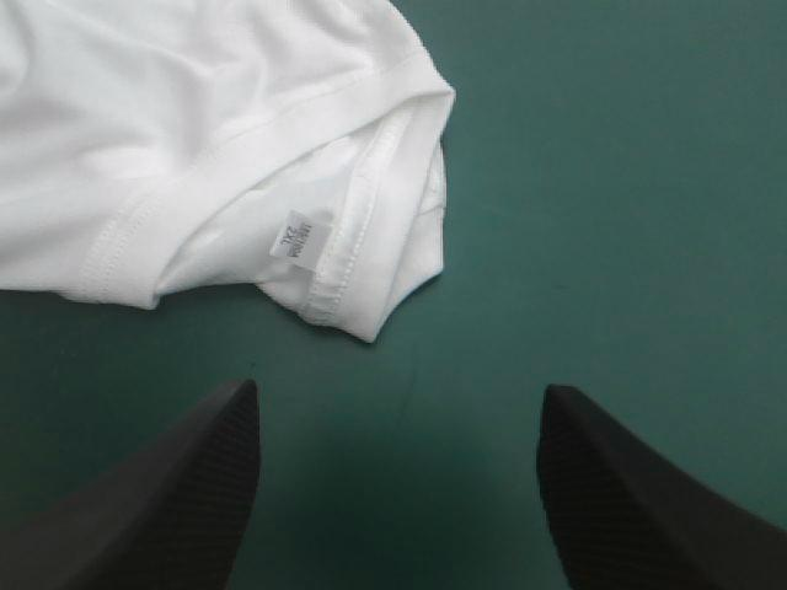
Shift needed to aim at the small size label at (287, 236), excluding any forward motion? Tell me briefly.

Translate 0.034 metres to the left and 0.016 metres up.

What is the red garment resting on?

The garment is white; it rests on a dark green surface.

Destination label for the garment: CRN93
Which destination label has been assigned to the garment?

CRN93

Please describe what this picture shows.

A white fabric garment with a small printed label lies on a dark green surface, with two dark gripper fingers visible at the bottom of the view.

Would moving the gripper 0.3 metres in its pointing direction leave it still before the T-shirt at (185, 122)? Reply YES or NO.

NO.

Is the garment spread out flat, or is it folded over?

The visible part of the garment is folded over and somewhat rumpled.

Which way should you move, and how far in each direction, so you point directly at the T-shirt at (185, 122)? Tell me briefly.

0.079 metres to the left and 0.043 metres up to line up with the T-shirt at (185, 122).

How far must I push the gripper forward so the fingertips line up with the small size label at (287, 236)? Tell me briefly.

About 0.074 metres.

